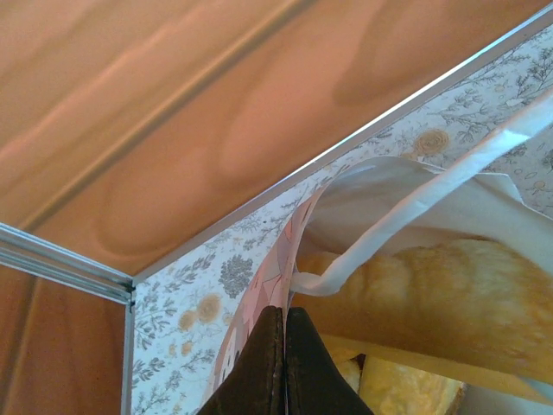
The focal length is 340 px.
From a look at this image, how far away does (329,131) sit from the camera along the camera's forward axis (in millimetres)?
494

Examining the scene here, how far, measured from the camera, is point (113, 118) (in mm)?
405

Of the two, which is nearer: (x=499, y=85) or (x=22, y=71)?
(x=22, y=71)

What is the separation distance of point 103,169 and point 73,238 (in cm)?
15.0

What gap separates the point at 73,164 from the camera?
43.5 centimetres

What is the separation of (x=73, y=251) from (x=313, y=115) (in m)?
0.437

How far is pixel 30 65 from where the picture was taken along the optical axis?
1.126ft

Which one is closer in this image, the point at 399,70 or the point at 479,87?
the point at 479,87

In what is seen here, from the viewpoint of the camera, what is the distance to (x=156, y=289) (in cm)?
53.9

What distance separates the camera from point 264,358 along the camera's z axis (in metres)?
0.065

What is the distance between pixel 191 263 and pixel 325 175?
24.6 centimetres

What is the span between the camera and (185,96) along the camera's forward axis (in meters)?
0.408

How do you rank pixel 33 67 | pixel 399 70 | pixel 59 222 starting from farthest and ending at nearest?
1. pixel 59 222
2. pixel 399 70
3. pixel 33 67

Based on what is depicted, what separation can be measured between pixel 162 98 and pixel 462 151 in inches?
13.85

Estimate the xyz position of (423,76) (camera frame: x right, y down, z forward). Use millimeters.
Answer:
(202, -179, 460)

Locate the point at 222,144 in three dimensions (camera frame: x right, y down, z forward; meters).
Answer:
(-0.076, -0.086, 0.469)

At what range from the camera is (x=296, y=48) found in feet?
1.308
